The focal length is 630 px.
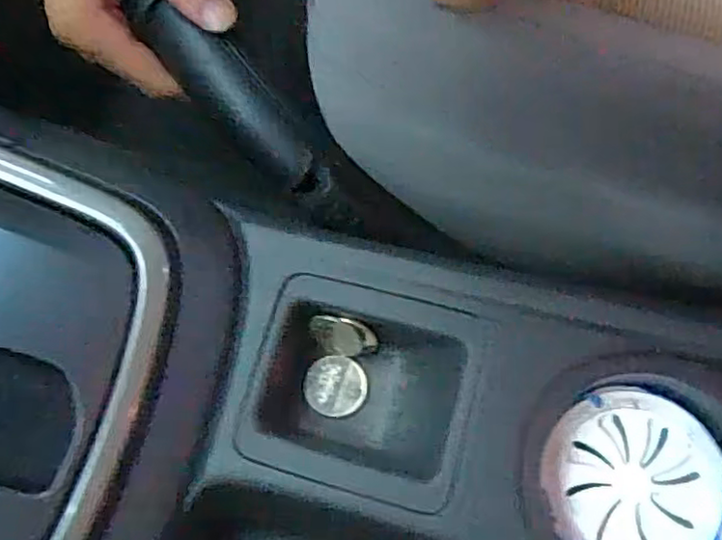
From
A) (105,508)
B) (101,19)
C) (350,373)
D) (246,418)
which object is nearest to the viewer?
(105,508)

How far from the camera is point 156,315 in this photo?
22.9 cm

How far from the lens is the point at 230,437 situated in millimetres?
233

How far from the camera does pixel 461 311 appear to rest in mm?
237

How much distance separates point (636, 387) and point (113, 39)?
0.273 metres

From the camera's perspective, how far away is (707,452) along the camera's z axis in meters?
0.237

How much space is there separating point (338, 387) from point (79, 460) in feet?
0.324

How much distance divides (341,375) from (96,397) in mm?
94

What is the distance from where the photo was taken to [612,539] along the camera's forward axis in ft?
0.757

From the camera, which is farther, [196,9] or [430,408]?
[196,9]

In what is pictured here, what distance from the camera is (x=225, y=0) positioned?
28.4 cm

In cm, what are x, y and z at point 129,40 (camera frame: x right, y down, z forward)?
(-10.8, -10.8, 29.4)

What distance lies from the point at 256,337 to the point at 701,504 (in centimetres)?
17.7

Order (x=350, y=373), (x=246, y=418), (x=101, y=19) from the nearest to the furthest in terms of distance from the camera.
1. (x=246, y=418)
2. (x=350, y=373)
3. (x=101, y=19)

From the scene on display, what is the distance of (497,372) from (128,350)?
0.438 feet

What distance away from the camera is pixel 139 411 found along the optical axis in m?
0.222

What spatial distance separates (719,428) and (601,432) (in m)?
0.044

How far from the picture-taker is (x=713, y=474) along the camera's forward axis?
235 millimetres

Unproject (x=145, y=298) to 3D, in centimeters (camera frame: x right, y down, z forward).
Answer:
(-7.9, 1.0, 23.0)

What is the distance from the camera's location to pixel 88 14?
0.285 meters

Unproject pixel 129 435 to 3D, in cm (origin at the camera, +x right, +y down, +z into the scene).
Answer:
(-8.0, 5.8, 21.9)

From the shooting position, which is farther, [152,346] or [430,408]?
[430,408]

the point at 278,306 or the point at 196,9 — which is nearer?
the point at 278,306
